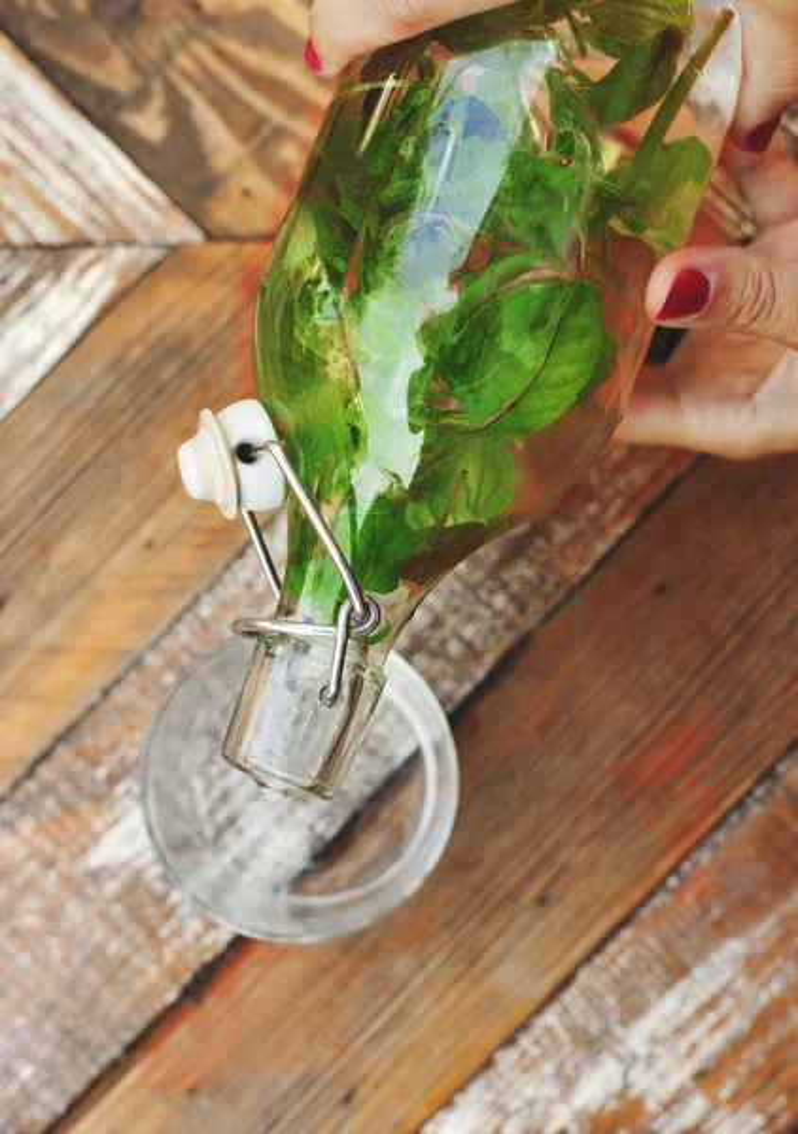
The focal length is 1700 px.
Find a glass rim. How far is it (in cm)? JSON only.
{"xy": [394, 874], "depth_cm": 48.9}
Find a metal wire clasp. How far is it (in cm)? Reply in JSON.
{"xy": [354, 601], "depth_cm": 32.4}
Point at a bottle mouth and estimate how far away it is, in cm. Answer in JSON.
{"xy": [301, 715], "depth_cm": 33.4}
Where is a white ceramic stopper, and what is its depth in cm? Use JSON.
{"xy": [225, 465], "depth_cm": 33.0}
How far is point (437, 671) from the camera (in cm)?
49.4
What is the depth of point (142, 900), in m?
0.493
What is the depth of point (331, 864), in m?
0.495
